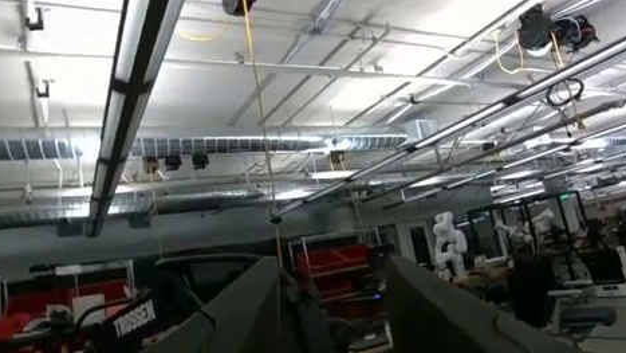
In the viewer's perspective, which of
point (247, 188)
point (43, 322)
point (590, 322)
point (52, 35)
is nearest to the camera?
point (43, 322)

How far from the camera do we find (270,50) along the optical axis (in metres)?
3.451

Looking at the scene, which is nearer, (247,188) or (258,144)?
(258,144)

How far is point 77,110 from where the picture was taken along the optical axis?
361.4cm

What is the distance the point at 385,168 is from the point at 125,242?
343.0 centimetres

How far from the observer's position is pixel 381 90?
15.083ft

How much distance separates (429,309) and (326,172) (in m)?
5.627

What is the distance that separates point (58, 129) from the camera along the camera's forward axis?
135.59 inches

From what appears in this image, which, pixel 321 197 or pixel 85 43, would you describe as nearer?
pixel 85 43

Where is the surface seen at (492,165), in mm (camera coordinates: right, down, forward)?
(2382, -135, 5905)

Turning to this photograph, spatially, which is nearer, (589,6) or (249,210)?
(589,6)

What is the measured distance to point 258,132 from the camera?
4531 mm

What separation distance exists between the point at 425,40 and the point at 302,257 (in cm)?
296.8

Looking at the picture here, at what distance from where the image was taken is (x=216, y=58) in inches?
133.13

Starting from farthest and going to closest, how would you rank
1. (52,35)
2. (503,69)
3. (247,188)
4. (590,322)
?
(247,188) → (503,69) → (590,322) → (52,35)

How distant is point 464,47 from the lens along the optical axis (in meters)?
4.045

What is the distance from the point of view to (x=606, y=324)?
12.051ft

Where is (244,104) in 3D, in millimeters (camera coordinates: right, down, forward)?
(-664, -692, 4176)

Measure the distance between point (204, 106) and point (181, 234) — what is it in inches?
78.56

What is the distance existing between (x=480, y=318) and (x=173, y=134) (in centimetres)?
421.4

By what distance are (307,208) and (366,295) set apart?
146.5 centimetres

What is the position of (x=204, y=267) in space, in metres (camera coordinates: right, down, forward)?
(-0.096, 0.080, 0.373)

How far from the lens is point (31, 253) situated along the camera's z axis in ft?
15.691
